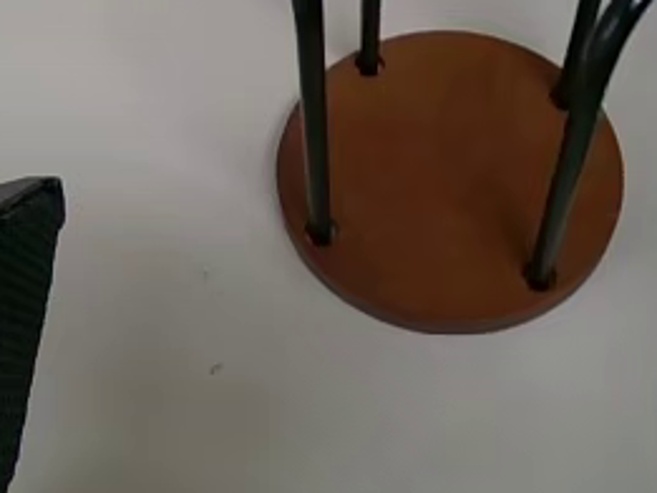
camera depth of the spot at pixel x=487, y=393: 28 centimetres
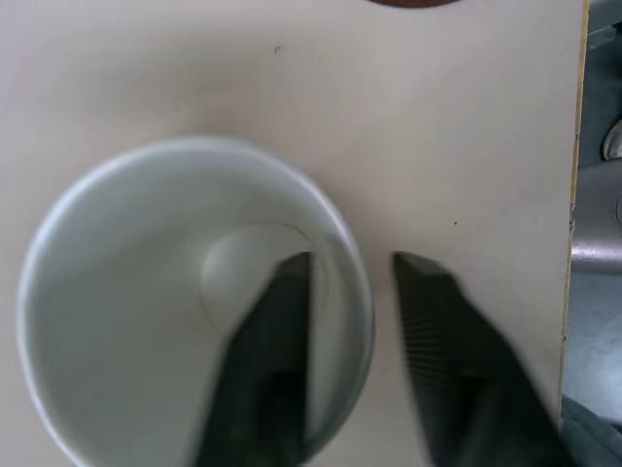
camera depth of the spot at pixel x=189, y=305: 14 centimetres
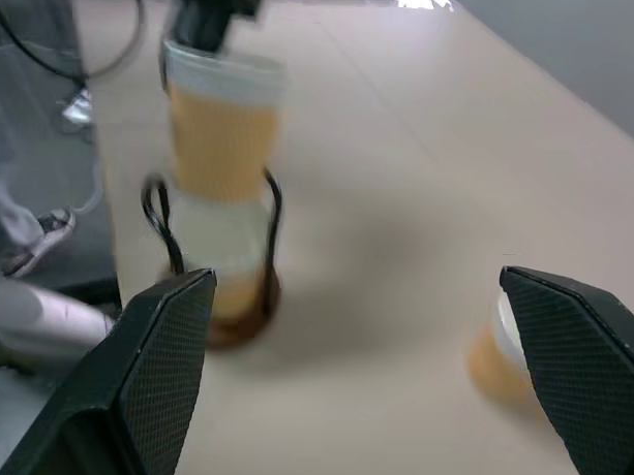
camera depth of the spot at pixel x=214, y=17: 24 centimetres
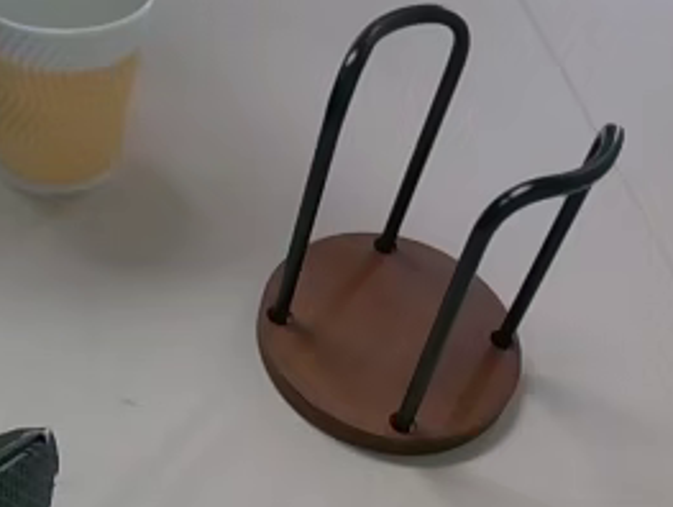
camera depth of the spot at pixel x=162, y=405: 36 centimetres
